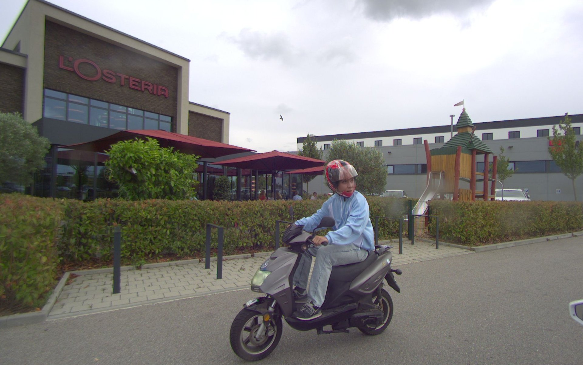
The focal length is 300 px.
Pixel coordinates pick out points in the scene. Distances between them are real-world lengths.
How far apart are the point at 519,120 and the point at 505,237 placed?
59140mm

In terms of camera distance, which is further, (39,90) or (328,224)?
(39,90)

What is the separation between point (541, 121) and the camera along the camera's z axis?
2090 inches

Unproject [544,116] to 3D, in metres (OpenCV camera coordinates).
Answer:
(44.37, -11.58, 52.92)

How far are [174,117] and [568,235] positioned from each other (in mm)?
19935

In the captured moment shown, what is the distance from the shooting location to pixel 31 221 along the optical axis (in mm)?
3373

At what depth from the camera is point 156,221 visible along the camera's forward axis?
569 centimetres

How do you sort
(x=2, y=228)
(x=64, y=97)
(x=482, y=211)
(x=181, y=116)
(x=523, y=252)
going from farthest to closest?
(x=181, y=116)
(x=64, y=97)
(x=482, y=211)
(x=523, y=252)
(x=2, y=228)

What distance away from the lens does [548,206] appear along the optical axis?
10.4 m

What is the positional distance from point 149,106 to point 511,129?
61.7 metres

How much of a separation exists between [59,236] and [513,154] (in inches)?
1462

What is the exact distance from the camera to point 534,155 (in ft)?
98.1

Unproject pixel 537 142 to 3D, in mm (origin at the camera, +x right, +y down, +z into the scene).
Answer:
(24304, -4073, 29838)

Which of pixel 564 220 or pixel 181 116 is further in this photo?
pixel 181 116

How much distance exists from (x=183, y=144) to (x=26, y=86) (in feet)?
27.2

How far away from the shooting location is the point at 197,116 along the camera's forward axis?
67.6 ft

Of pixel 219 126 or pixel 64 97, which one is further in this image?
pixel 219 126

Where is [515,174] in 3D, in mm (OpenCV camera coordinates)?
(22584, -966, 30447)

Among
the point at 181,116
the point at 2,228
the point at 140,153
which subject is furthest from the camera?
the point at 181,116

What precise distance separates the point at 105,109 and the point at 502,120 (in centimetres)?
6365

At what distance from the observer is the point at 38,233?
375 centimetres

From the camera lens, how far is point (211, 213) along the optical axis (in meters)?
6.17

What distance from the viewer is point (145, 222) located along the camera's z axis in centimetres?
566
